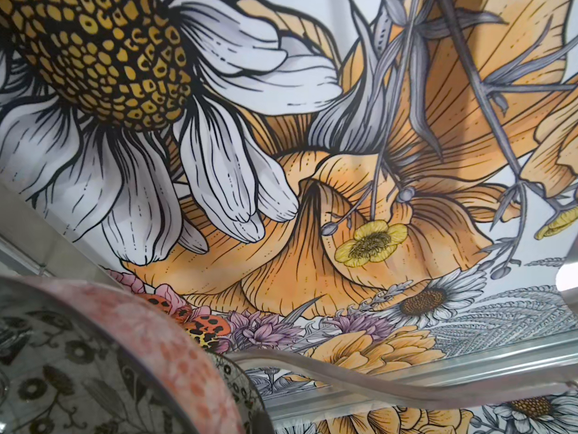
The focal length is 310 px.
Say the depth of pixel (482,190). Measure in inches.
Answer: ~11.5in
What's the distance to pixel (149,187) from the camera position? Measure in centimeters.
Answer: ~21.7cm
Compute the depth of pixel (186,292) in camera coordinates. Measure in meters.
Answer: ~0.304m
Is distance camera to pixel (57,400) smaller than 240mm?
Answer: Yes
